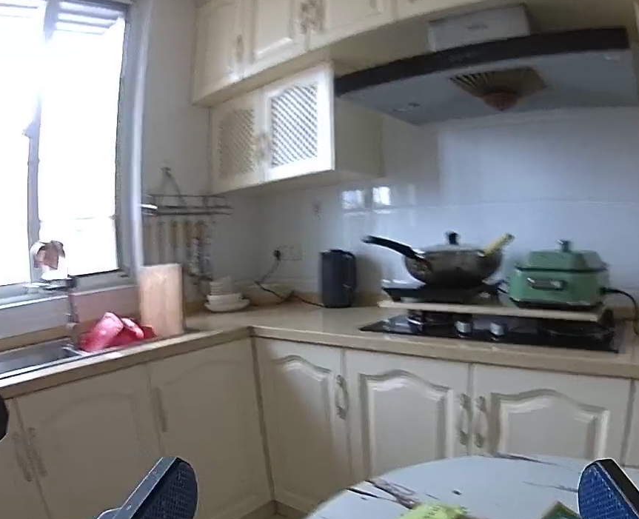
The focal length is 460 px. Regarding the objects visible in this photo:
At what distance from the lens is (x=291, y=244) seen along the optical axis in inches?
87.24

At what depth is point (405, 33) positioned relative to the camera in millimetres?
1425

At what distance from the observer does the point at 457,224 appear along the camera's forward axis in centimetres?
167.2

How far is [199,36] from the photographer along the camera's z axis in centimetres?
207.0

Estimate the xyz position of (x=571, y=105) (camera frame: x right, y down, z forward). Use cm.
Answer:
(83.9, -56.8, 135.3)

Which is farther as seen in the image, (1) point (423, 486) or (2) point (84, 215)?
(2) point (84, 215)

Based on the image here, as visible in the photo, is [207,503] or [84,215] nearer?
[207,503]

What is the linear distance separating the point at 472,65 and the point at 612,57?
15.02 inches

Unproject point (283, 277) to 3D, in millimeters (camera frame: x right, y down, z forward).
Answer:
(-174, 85, 2245)

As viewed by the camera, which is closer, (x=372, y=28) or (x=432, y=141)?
(x=372, y=28)

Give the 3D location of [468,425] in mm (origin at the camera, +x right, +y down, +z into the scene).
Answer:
(374, 416, 1060)

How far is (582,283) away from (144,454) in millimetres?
1299

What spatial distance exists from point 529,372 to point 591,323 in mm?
379

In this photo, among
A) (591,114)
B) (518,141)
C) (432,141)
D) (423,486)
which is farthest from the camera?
(432,141)

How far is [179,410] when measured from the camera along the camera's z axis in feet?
4.334

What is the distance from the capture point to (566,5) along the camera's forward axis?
1060 mm

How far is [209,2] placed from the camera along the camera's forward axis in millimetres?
2032

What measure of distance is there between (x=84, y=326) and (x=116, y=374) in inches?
19.31

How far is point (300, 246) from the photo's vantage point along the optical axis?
2172mm

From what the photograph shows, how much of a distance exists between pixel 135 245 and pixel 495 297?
1460mm

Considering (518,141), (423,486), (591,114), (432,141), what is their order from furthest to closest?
(432,141), (518,141), (591,114), (423,486)

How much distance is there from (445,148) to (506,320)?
82.2cm

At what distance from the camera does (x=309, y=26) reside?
5.242ft
